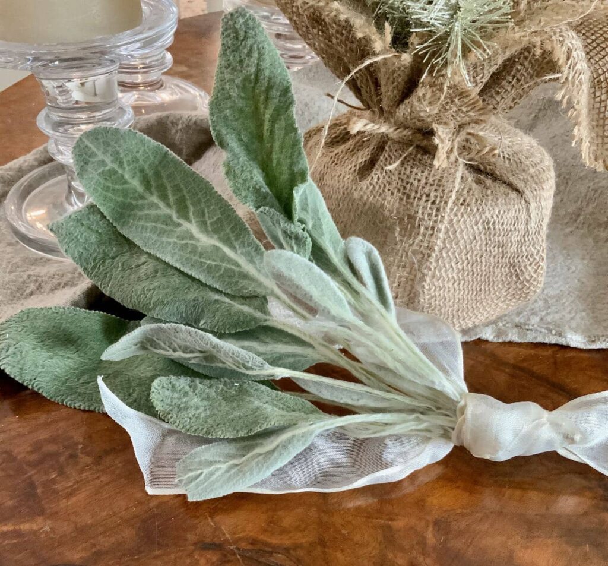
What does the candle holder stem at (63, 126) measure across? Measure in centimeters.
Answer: 4.4cm.
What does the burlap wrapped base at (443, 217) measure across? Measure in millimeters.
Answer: 113mm.
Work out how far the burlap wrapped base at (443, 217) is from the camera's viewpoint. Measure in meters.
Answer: 0.417m.
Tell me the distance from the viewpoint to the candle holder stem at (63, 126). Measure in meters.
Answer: 0.484m.
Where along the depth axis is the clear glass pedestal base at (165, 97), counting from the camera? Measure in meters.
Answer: 0.690m.
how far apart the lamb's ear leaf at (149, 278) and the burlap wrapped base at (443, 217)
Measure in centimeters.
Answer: 12.4cm.
